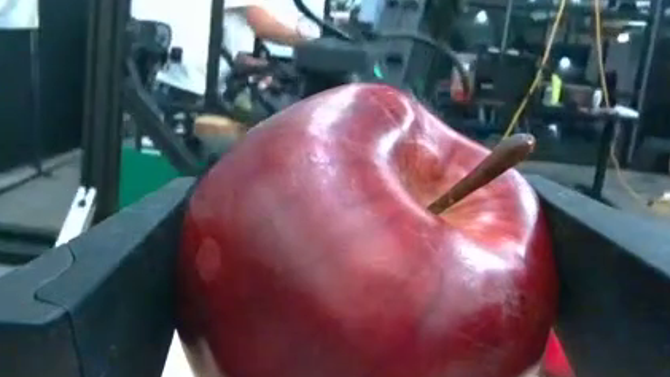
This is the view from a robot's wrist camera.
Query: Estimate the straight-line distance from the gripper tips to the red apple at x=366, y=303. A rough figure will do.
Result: 0.04 m
